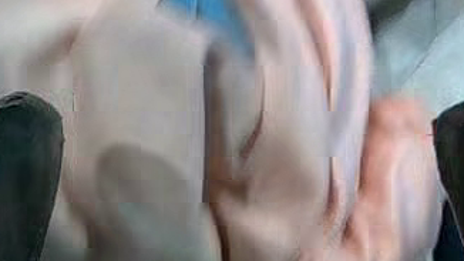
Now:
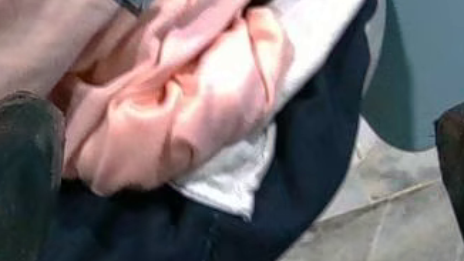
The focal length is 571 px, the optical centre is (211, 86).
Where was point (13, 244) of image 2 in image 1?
on the gripper
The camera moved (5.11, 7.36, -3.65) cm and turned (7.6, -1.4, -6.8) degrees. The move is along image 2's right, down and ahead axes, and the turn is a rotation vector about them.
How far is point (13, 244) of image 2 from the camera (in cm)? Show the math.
Match in image 1: it moves with the camera, so can't triangulate
Depth ≈ 7.8 cm
